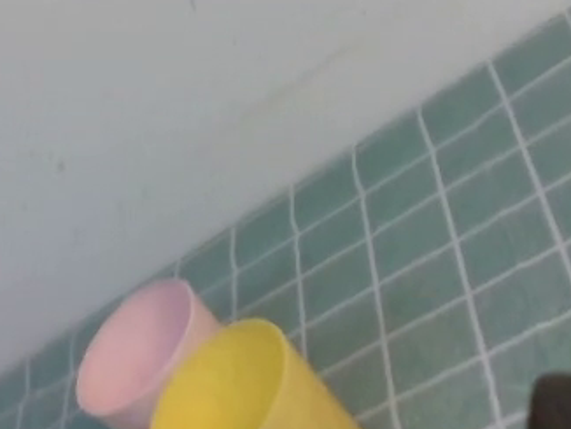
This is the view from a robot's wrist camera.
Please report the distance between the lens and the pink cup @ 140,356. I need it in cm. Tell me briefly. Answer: From the viewpoint of this photo, the pink cup @ 140,356 is 58.2 cm away.
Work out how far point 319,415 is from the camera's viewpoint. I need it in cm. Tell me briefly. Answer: The distance from the camera to point 319,415 is 46.6 cm.
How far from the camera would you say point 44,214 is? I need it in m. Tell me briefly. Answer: In this image, the depth of point 44,214 is roughly 0.731 m.
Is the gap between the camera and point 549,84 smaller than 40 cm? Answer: no
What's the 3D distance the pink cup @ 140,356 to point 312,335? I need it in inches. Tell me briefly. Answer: The 3D distance between the pink cup @ 140,356 and point 312,335 comes to 3.9 in.
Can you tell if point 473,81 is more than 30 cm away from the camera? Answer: yes
